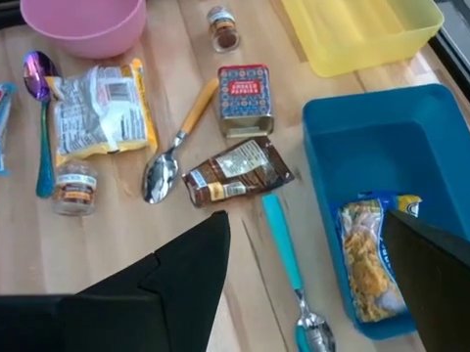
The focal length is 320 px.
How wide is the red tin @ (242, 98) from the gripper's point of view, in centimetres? Roughly 6.4 cm
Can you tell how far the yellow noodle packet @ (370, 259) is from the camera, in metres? Roughly 0.334 m
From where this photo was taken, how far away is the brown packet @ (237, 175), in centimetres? Roughly 38.1 cm
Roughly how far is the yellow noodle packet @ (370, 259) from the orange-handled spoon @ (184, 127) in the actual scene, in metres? Roughly 0.275 m
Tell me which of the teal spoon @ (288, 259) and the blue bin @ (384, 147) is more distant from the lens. The blue bin
